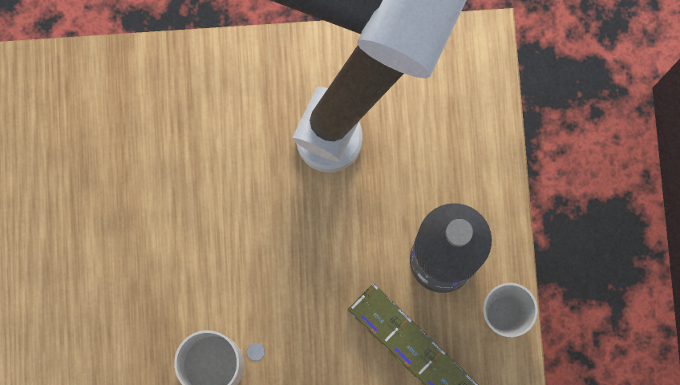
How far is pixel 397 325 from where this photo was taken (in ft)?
6.222

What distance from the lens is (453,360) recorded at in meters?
1.890

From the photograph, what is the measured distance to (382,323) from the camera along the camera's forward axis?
74.69 inches

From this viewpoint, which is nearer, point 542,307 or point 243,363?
point 243,363

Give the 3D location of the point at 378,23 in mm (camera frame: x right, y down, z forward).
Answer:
(31, -139, 1200)

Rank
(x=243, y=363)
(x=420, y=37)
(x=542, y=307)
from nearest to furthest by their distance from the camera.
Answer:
(x=420, y=37) → (x=243, y=363) → (x=542, y=307)

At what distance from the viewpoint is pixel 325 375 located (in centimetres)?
193.0

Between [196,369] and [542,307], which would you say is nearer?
[196,369]

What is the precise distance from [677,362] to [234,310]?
38.46 inches

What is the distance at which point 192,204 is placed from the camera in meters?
1.965

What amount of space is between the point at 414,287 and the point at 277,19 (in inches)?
34.36

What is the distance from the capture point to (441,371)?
188.7cm

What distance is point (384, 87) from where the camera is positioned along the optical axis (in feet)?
4.654

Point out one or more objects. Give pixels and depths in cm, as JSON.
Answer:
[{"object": "cup", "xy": [510, 310], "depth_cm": 193.7}]

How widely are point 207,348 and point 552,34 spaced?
1045 millimetres

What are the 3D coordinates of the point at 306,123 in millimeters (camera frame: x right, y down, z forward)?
(-42, -87, 1839)

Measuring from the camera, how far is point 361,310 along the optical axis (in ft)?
6.233

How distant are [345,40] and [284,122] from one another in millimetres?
141
